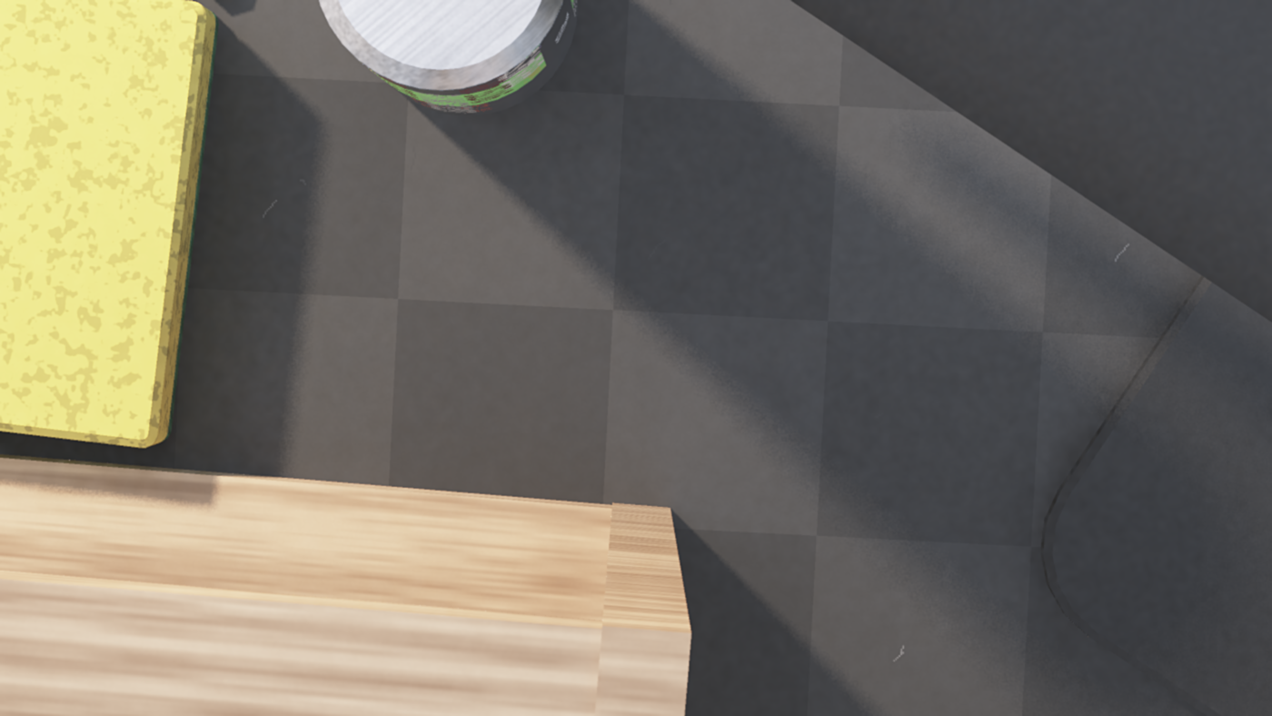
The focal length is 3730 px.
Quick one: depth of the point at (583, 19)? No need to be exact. 90 centimeters
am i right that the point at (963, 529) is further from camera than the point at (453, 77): Yes
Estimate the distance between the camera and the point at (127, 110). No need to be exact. 87 centimeters
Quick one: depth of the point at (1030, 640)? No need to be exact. 91 centimeters
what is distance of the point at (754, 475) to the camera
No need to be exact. 90 centimeters
